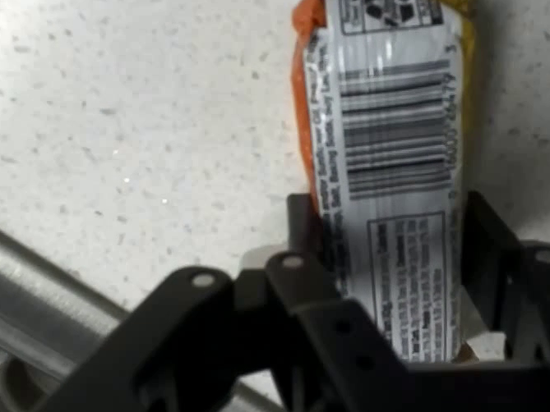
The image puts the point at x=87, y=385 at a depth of 9.2 cm.
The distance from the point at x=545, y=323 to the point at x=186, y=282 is 6.5 cm.
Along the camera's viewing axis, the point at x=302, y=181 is 17.6 cm out.
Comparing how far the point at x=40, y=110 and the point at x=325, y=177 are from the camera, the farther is the point at x=40, y=110.
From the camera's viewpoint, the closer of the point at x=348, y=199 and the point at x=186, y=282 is the point at x=186, y=282.
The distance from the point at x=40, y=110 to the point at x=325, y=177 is 8.6 cm.
